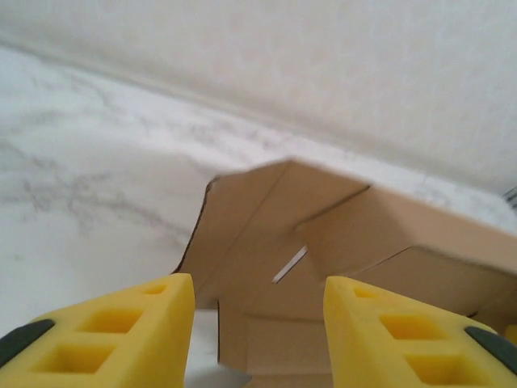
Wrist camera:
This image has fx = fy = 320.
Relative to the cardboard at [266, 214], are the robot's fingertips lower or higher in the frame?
lower
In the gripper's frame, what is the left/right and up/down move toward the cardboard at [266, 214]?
right 0.3cm; down 2.7cm
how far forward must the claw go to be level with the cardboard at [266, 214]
approx. 8.3cm
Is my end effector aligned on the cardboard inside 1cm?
no
